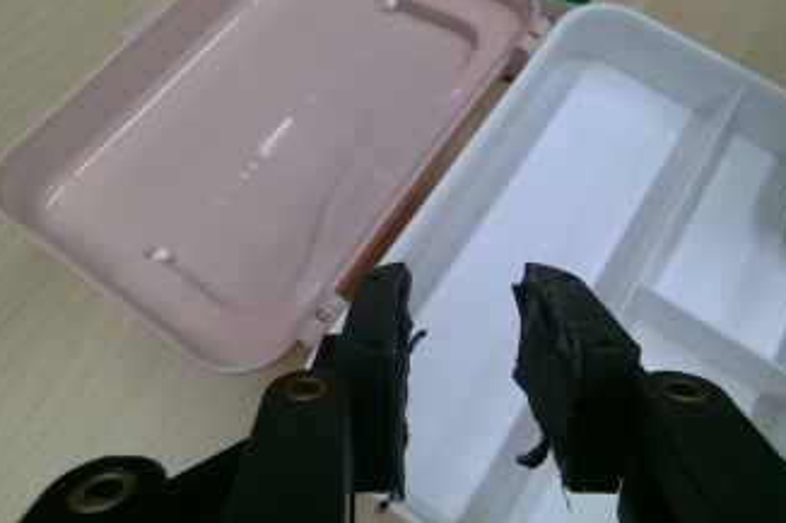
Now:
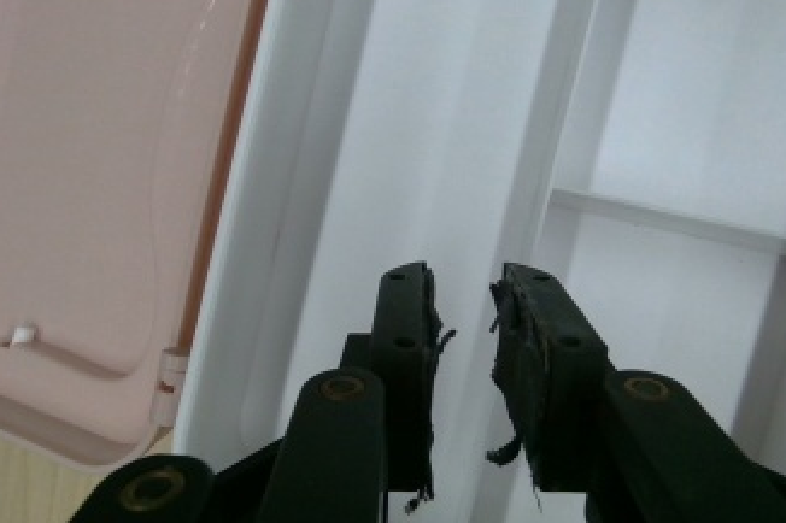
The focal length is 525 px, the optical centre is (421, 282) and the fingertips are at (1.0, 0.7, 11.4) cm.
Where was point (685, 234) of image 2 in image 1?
[702, 358]
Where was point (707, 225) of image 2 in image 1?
[722, 342]
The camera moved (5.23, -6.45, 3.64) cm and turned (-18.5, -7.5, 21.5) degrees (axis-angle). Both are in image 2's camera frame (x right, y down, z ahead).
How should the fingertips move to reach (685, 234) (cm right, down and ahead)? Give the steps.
Match in image 1: (702, 358)
Lens distortion: small
Without the rotation = (702, 358) rotated by (18.5, 7.5, -21.5) degrees = (787, 52)
Parallax in y = 52 - 234 = -182 px
Pixels from centre = 52 - 282 = -230 px
Depth = (focal length * move down - pixels from centre * move ahead) / parallax = (525 * (-6.45) - (-230) * 3.64) / (-182) = (-3386.25 - (-837.2)) / (-182) = -2549.05 / (-182) = 14.0 cm
Right of the camera = (x - centre x) * depth / focal length = (685 - 421) * 14.0 / 525 = 7.0 cm
Down from the camera = (y - centre y) * depth / focal length = (234 - 282) * 14.0 / 525 = -1.3 cm
From the fingertips = (right, down, depth) - fingertips = (7.0, -1.3, 14.0) - (1.0, 0.7, 11.4) = (6.0, -2.0, 2.6) cm
Is that point where the fingertips would close? no
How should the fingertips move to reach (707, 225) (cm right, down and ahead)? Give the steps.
Match in image 1: (722, 342)
Lens distortion: small
Without the rotation = (722, 342) rotated by (18.5, 7.5, -21.5) degrees = (807, 24)
Parallax in y = 24 - 225 = -201 px
Pixels from centre = 24 - 282 = -258 px
Depth = (focal length * move down - pixels from centre * move ahead) / parallax = (525 * (-6.45) - (-258) * 3.64) / (-201) = (-3386.25 - (-939.12)) / (-201) = -2447.13 / (-201) = 12.2 cm
Right of the camera = (x - centre x) * depth / focal length = (707 - 421) * 12.2 / 525 = 6.6 cm
Down from the camera = (y - centre y) * depth / focal length = (225 - 282) * 12.2 / 525 = -1.3 cm
From the fingertips = (right, down, depth) - fingertips = (6.6, -1.3, 12.2) - (1.0, 0.7, 11.4) = (5.6, -2.0, 0.8) cm
Is that point where the fingertips would close? no
